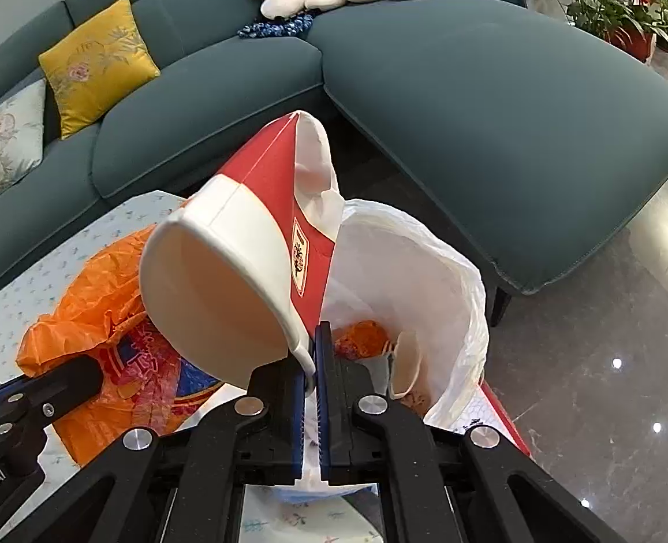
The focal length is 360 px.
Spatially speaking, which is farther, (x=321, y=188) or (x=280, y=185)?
(x=321, y=188)

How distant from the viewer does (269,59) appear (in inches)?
32.43

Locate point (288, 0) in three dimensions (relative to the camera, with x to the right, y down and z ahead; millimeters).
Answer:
(-145, -952, 994)

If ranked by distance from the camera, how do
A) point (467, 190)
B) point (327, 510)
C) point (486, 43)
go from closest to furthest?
point (327, 510) → point (467, 190) → point (486, 43)

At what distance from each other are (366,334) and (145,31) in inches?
50.41

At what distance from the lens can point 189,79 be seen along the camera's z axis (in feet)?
2.758

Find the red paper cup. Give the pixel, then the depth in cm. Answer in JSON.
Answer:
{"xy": [246, 275], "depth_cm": 8.3}

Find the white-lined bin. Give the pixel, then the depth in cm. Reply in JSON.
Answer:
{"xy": [431, 275], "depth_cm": 33.5}

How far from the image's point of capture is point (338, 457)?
0.070 metres

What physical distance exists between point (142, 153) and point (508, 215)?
82.8 centimetres

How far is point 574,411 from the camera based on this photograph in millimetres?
575

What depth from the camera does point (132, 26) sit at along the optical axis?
0.881 m

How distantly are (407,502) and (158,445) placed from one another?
5.3 cm

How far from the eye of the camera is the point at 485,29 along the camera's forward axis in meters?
0.642

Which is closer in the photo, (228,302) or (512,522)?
(512,522)

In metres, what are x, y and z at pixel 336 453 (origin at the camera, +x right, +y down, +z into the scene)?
(0.001, 0.040, 0.071)

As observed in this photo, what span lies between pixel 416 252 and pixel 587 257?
0.310 m

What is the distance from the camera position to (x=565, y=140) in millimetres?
435

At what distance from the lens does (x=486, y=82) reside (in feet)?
1.738
